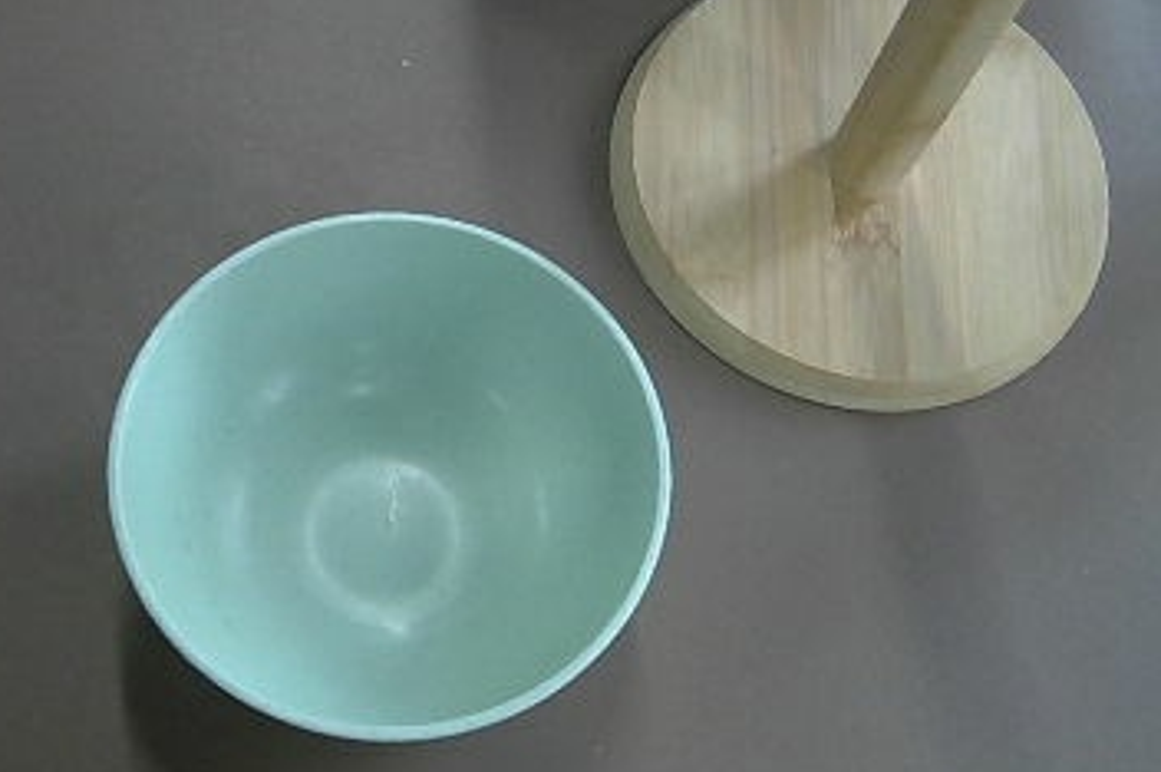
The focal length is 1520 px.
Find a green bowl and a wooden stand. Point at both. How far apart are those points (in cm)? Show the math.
Green bowl: at (387, 456), depth ≈ 40.9 cm
Wooden stand: at (859, 169), depth ≈ 43.4 cm
Difference in the image plane ≈ 15.6 cm
Depth difference = 43.4 - 40.9 = 2.5 cm
Straight-line distance = √(difference in the image plane² + depth difference²) = √(15.6² + 2.5²) = 15.8 cm
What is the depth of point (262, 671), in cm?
36.0
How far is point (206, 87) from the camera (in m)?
0.46
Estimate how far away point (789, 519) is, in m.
0.42
